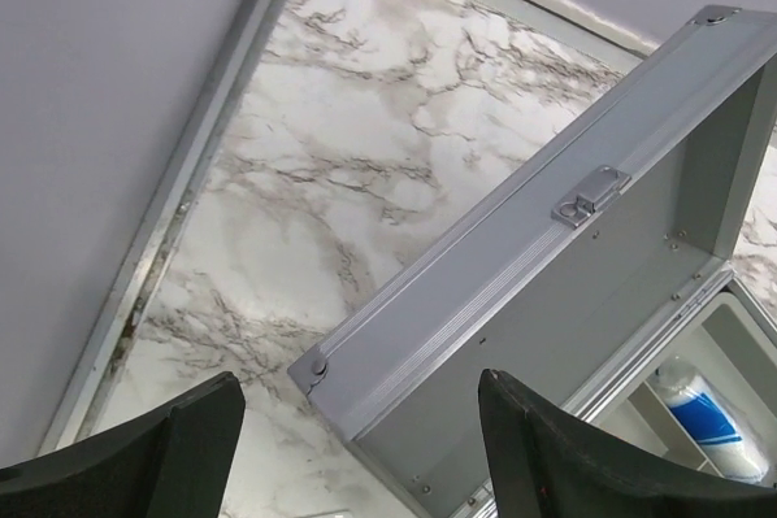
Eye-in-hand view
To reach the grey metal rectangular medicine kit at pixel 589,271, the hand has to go right.
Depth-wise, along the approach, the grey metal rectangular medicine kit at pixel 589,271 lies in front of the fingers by 0.125 meters.
